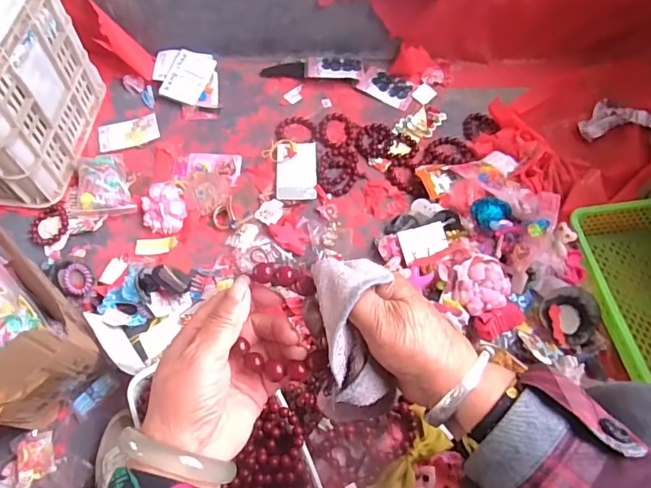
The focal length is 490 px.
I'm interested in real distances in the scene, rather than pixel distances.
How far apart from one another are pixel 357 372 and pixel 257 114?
0.866m

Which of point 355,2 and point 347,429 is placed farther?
point 355,2

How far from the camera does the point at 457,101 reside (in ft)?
3.657

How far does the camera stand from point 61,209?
0.923 metres

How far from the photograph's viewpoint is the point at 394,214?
962 millimetres

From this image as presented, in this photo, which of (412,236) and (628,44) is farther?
(628,44)

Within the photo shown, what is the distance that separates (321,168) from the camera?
99.5 centimetres

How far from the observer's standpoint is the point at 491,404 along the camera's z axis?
29.3 cm

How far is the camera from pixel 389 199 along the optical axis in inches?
38.55

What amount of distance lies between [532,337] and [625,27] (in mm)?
759

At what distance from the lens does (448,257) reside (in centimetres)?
87.1

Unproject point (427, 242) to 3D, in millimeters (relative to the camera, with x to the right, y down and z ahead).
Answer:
(183, -4, 889)

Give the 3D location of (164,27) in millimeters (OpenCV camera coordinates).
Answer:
(-359, -482, 1070)

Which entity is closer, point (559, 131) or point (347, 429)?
point (347, 429)

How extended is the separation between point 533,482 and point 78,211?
2.931 feet

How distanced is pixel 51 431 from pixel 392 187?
2.428ft

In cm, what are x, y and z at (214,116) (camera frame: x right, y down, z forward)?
(-24.7, -28.3, 107.0)

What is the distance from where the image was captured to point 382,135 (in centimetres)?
104.7

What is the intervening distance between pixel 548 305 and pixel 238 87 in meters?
0.792

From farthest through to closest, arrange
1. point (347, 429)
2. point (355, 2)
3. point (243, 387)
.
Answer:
1. point (355, 2)
2. point (347, 429)
3. point (243, 387)

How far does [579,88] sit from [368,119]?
1.686 ft

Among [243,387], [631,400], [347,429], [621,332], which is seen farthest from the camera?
[621,332]

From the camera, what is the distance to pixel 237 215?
3.114ft
